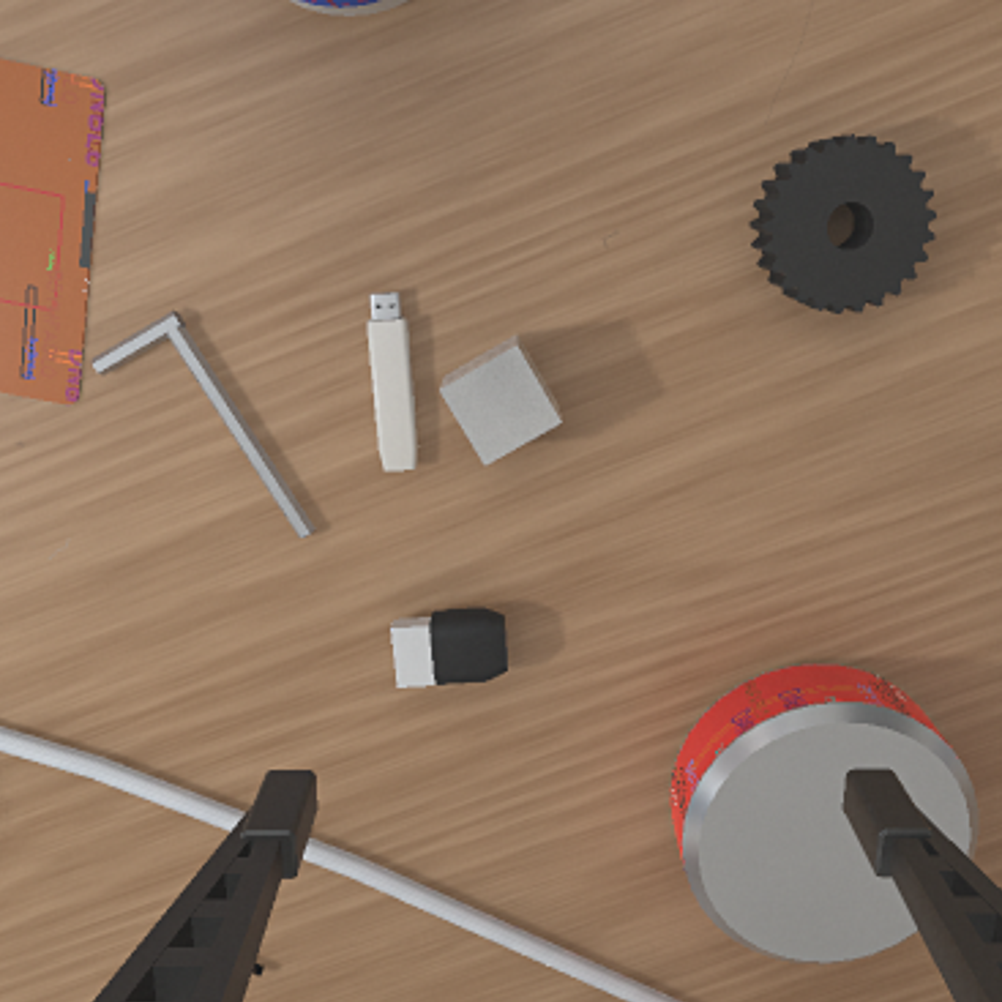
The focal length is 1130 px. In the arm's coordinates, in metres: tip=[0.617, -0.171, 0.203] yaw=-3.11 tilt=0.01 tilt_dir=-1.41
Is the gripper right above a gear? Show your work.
Gear: pixel (872, 236)
Where the gripper would land: (551, 495)
Error right in the picture ≈ 0.080 m
Error up in the picture ≈ 0.073 m
Picture right, in the arm's axes = (cos(yaw), sin(yaw)) = (cos(-3.11), sin(-3.11)) = (-1.000, -0.032)
Picture up, in the arm's axes = (-sin(yaw), cos(yaw)) = (0.032, -1.000)
Move = error right * picture right + error up * picture up = 0.080 * (-1.000, -0.032) + 0.073 * (0.032, -1.000) = (-0.078, -0.076) m
Target = tip + move = (0.617, -0.171) + (-0.078, -0.076) = (0.539, -0.247) m
Length of the move = sqrt((-0.078)^2 + (-0.076)^2) = 0.109 m
Lined up (within 0.02 m)? 0.109 >= 0.02, so no
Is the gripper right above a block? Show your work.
Block: pixel (501, 399)
Where the gripper would land: (551, 495)
Error right in the picture ≈ -0.014 m
Error up in the picture ≈ 0.031 m
Picture right, in the arm's axes = (cos(yaw), sin(yaw)) = (cos(-3.11), sin(-3.11)) = (-1.000, -0.032)
Picture up, in the arm's axes = (-sin(yaw), cos(yaw)) = (0.032, -1.000)
Move = error right * picture right + error up * picture up = -0.014 * (-1.000, -0.032) + 0.031 * (0.032, -1.000) = (0.015, -0.031) m
Target = tip + move = (0.617, -0.171) + (0.015, -0.031) = (0.632, -0.202) m
Length of the move = sqrt(0.015^2 + (-0.031)^2) = 0.034 m
Lined up (within 0.02 m)? 0.034 >= 0.02, so no
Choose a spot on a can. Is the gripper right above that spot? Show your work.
Can: pixel (790, 817)
Where the gripper would land: (551, 495)
Error right in the picture ≈ 0.067 m
Error up in the picture ≈ -0.083 m
Picture right, in the arm's axes = (cos(yaw), sin(yaw)) = (cos(-3.11), sin(-3.11)) = (-1.000, -0.032)
Picture up, in the arm's axes = (-sin(yaw), cos(yaw)) = (0.032, -1.000)
Move = error right * picture right + error up * picture up = 0.067 * (-1.000, -0.032) + (-0.083) * (0.032, -1.000) = (-0.070, 0.081) m
Target = tip + move = (0.617, -0.171) + (-0.070, 0.081) = (0.547, -0.090) m
Length of the move = sqrt((-0.070)^2 + 0.081^2) = 0.107 m
Lined up (within 0.02 m)? 0.107 >= 0.02, so no
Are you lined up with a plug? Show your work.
Plug: pixel (449, 648)
Where the gripper would land: (551, 495)
Error right in the picture ≈ -0.028 m
Error up in the picture ≈ -0.041 m
Picture right, in the arm's axes = (cos(yaw), sin(yaw)) = (cos(-3.11), sin(-3.11)) = (-1.000, -0.032)
Picture up, in the arm's axes = (-sin(yaw), cos(yaw)) = (0.032, -1.000)
Move = error right * picture right + error up * picture up = -0.028 * (-1.000, -0.032) + (-0.041) * (0.032, -1.000) = (0.027, 0.042) m
Target = tip + move = (0.617, -0.171) + (0.027, 0.042) = (0.644, -0.129) m
Length of the move = sqrt(0.027^2 + 0.042^2) = 0.050 m
Lined up (within 0.02 m)? 0.050 >= 0.02, so no
